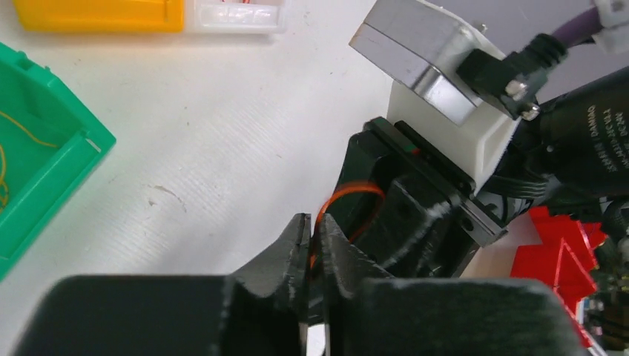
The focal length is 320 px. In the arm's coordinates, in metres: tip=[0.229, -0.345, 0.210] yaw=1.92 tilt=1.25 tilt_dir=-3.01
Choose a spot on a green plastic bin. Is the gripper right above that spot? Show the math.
Green plastic bin: at (49, 168)
Spot straight below the gripper: (200, 249)
Offset right in the image ≈ -0.118 m
Offset up in the image ≈ 0.043 m
Image right, in the arm's axes = (cos(yaw), sin(yaw)) = (cos(1.92), sin(1.92)) = (-0.342, 0.940)
Image up, in the arm's axes = (-sin(yaw), cos(yaw)) = (-0.940, -0.342)
Move = offset right * image right + offset up * image up = -0.118 * (-0.342, 0.940) + 0.043 * (-0.940, -0.342) = (0.000, -0.126) m
New position = tip + move = (0.229, -0.345) + (0.000, -0.126) = (0.229, -0.471) m
Distance to move = sqrt(0.000^2 + (-0.126)^2) = 0.126 m
Lined up (within 0.02 m)? 0.126 >= 0.02, so no
